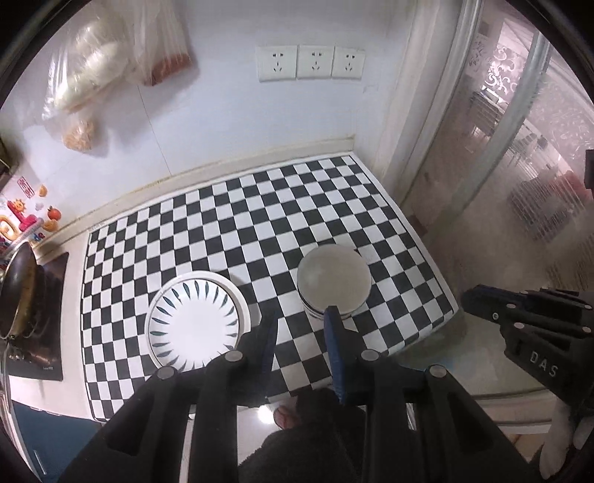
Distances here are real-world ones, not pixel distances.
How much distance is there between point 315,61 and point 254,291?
0.550 metres

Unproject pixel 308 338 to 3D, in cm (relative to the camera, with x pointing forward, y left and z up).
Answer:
(41.6, -1.6, -16.8)

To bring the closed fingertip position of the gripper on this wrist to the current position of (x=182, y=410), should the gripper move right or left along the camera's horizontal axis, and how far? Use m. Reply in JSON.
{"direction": "left", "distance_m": 0.041}

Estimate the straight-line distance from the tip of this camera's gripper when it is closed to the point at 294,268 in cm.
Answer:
35.5

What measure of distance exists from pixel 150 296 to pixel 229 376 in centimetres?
48.2

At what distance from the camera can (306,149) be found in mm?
640

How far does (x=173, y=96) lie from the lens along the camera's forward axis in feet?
1.173

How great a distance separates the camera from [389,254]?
515mm

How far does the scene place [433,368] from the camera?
2.61 inches

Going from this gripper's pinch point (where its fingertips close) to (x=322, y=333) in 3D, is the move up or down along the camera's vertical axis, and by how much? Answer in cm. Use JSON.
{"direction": "down", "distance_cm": 12.5}

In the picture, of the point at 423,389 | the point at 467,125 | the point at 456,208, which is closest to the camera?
the point at 423,389

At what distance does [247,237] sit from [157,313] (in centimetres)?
26.4

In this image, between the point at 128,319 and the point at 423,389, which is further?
the point at 128,319

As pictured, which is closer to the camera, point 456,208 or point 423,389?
point 423,389

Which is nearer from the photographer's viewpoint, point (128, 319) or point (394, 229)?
point (128, 319)

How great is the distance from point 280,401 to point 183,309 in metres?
0.257

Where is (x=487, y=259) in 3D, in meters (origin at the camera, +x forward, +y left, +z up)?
(0.431, -0.473, -0.022)

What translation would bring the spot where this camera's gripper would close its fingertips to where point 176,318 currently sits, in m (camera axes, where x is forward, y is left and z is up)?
(0.254, 0.242, -0.097)

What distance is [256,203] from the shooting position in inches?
22.27

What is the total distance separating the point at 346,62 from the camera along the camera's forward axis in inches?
16.27

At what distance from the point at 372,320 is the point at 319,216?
0.276 meters

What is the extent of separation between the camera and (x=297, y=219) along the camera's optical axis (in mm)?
548

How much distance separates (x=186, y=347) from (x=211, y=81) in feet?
1.814

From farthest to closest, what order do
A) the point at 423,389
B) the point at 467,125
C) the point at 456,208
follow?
1. the point at 456,208
2. the point at 467,125
3. the point at 423,389

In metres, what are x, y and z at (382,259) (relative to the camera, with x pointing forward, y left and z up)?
(0.507, -0.191, -0.020)

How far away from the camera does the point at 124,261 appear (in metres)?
0.464

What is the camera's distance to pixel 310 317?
0.436 metres
